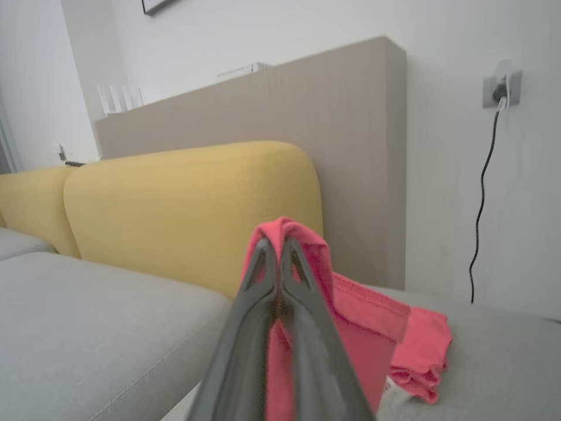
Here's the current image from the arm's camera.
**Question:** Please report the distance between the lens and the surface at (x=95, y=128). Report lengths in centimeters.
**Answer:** 152.0 cm

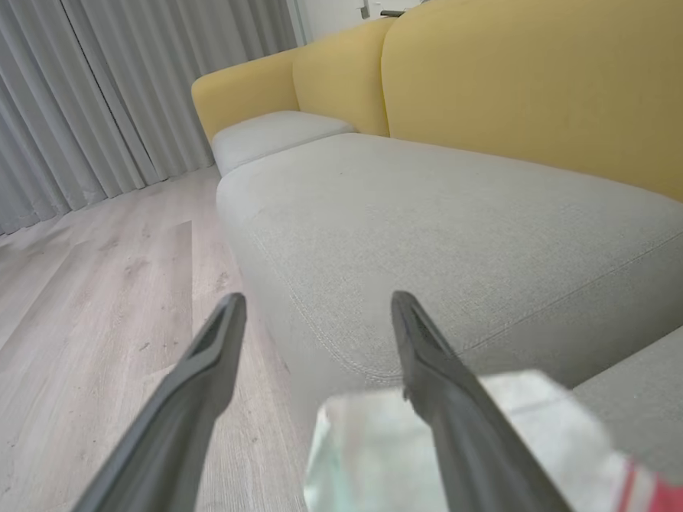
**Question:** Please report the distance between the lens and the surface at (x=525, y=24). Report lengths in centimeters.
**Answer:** 74.3 cm

